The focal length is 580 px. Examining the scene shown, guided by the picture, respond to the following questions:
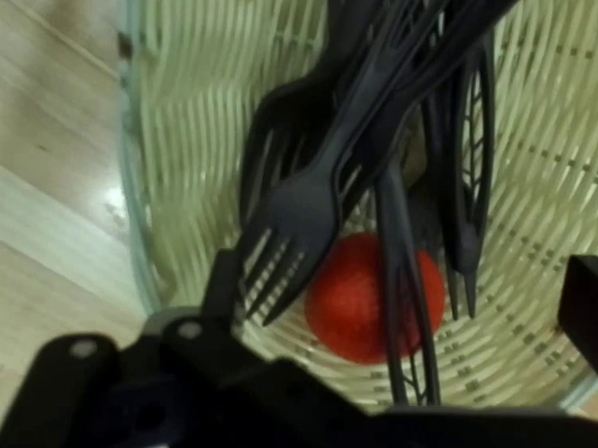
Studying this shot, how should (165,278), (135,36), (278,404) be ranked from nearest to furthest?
(278,404) → (135,36) → (165,278)

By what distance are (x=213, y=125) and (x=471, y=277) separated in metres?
0.10

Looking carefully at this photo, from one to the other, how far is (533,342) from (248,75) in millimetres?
127

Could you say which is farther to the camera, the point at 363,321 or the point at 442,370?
the point at 442,370

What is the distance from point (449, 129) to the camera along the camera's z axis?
172mm

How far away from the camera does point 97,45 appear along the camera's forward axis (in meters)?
0.19

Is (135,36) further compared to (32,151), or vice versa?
(32,151)

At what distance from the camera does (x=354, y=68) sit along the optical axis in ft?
0.53

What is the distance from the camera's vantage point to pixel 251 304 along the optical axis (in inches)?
6.91

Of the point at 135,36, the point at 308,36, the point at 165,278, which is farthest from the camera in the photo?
the point at 308,36

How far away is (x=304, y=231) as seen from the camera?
16.4 cm

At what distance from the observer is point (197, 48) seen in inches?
6.02

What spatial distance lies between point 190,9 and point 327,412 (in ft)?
0.35

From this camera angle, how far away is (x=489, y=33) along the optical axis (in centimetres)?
15.7

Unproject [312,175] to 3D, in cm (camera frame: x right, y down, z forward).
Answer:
(0.4, -1.4, 16.3)

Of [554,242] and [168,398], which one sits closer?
[168,398]

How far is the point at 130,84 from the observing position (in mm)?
133

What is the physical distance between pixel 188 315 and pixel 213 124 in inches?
2.73

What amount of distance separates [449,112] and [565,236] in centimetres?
5.9

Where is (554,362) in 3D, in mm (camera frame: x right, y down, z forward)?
(83, 45, 189)

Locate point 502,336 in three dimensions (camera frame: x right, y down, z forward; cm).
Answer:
(7.0, 3.9, 20.0)

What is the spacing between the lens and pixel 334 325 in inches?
6.79

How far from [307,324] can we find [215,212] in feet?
0.17
